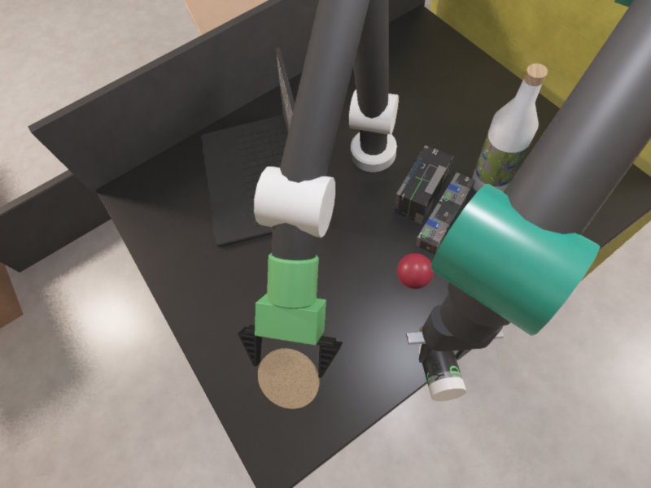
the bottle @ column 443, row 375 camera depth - 598mm.
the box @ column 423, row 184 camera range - 875mm.
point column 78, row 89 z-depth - 2154mm.
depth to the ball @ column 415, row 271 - 806mm.
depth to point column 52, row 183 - 1533mm.
